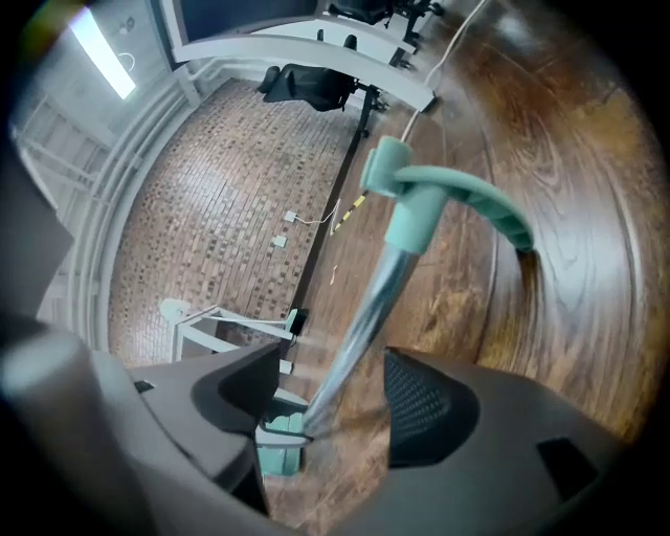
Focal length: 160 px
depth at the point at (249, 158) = 1.313 meters
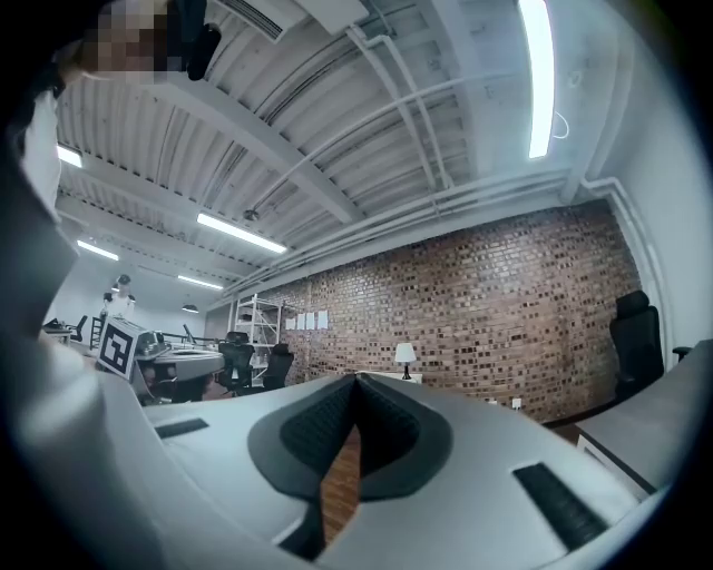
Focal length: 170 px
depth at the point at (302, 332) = 2.821 meters
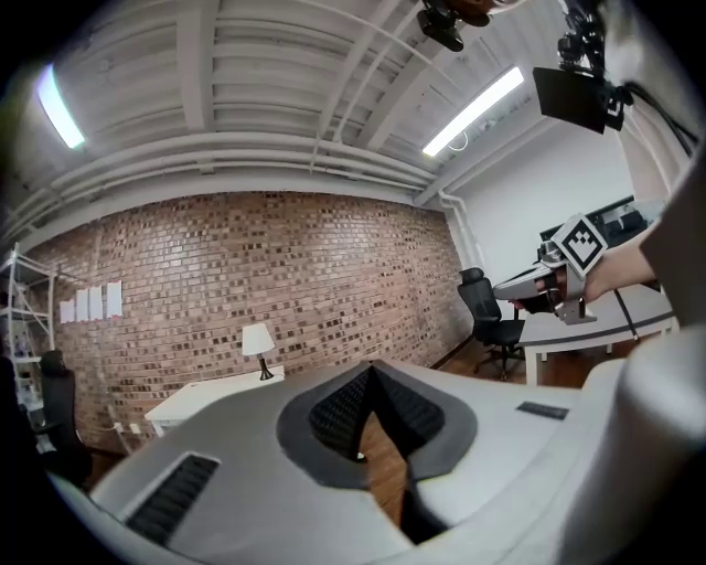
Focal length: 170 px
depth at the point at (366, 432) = 1.107 meters
